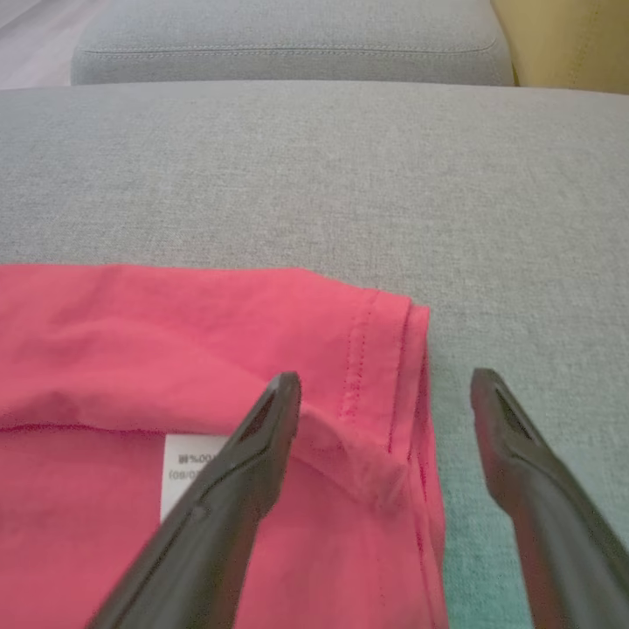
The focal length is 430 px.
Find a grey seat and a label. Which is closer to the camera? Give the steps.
Grey seat: at (155, 40), depth ≈ 48.6 cm
Label: at (190, 448), depth ≈ 12.9 cm
Comparison: 12.9 < 48.6
Answer: label
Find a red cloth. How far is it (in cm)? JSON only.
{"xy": [15, 376], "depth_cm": 14.3}
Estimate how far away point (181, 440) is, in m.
0.130
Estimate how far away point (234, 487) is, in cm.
7.3
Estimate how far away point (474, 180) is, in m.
0.240
